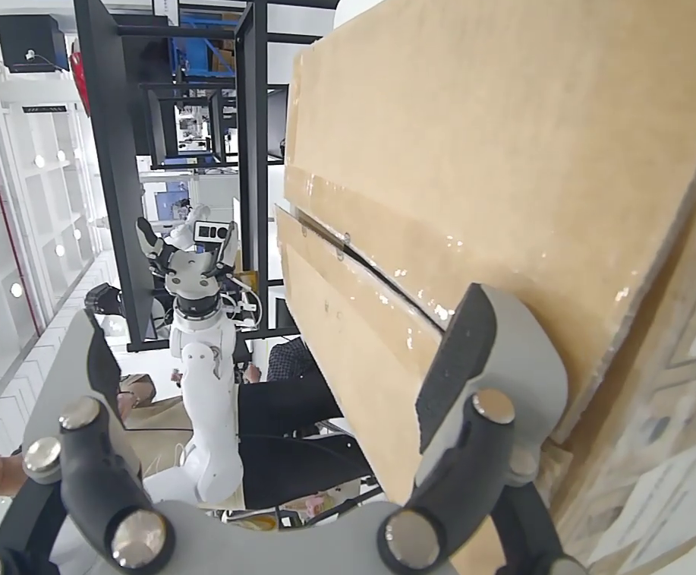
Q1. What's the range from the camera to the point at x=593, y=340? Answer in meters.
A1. roughly 0.088 meters

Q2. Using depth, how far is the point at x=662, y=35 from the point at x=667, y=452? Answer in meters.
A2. roughly 0.111 meters

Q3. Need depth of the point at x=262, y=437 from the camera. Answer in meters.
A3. roughly 0.973 meters

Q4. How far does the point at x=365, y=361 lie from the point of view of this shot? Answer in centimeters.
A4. roughly 20.6 centimeters

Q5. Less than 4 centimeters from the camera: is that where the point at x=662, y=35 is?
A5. no

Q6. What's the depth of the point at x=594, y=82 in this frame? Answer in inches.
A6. roughly 3.2 inches

